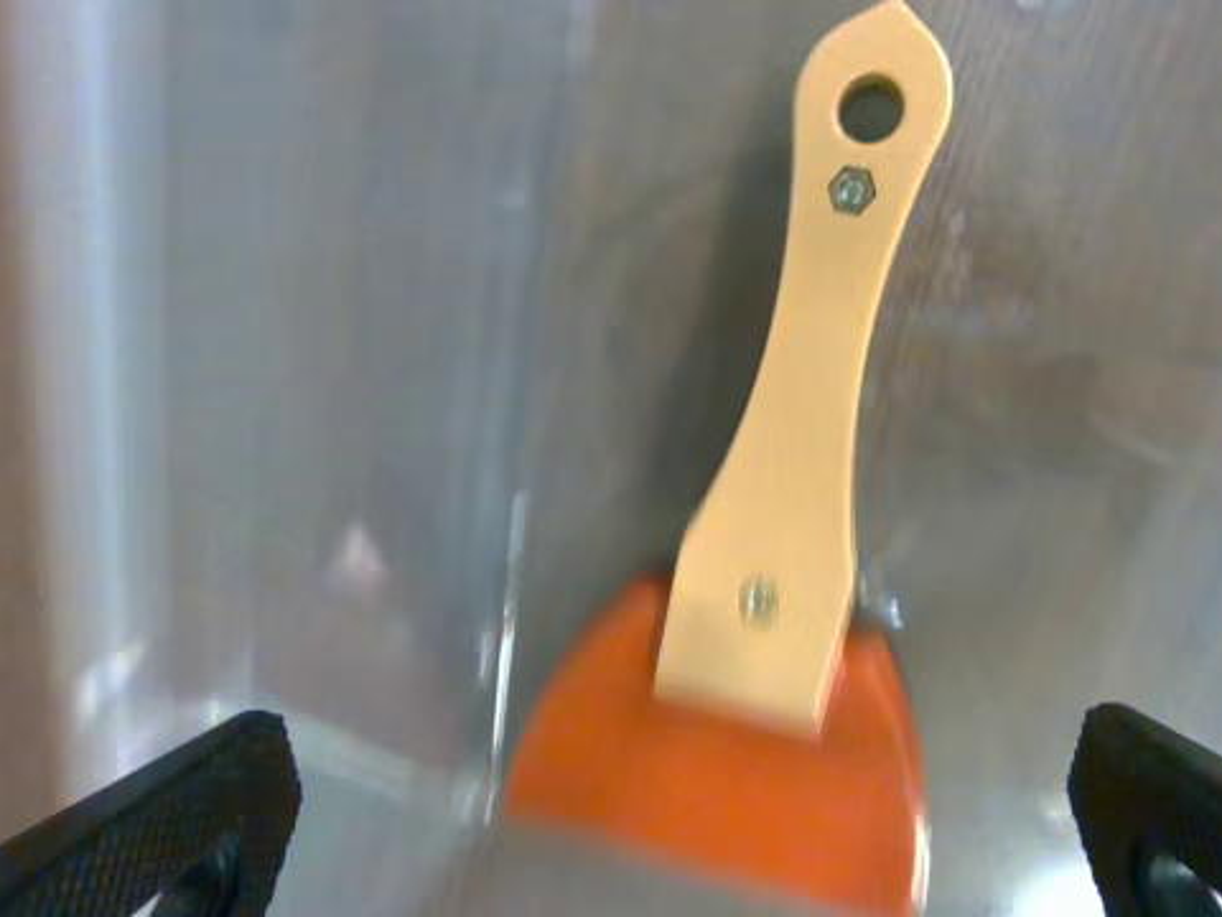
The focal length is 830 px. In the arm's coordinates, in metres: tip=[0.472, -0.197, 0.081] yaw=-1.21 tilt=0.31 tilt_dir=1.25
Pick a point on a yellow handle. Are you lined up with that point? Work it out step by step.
Yellow handle: at (765, 587)
Going straight down, the gripper lands at: (765, 559)
Gap right in the image ~ 0.000 m
Gap up in the image ~ -0.005 m
Image right, in the arm's axes = (cos(yaw), sin(yaw)) = (cos(-1.21), sin(-1.21)) = (0.353, -0.936)
Image up, in the arm's axes = (-sin(yaw), cos(yaw)) = (0.936, 0.353)
Move = gap right * image right + gap up * image up = 0.000 * (0.353, -0.936) + (-0.005) * (0.936, 0.353) = (-0.005, -0.002) m
Target = tip + move = (0.472, -0.197) + (-0.005, -0.002) = (0.467, -0.199) m
Length of the move = sqrt((-0.005)**2 + (-0.002)**2) = 0.005 m
Lined up (within 0.02 m)? 0.005 < 0.02, so yes
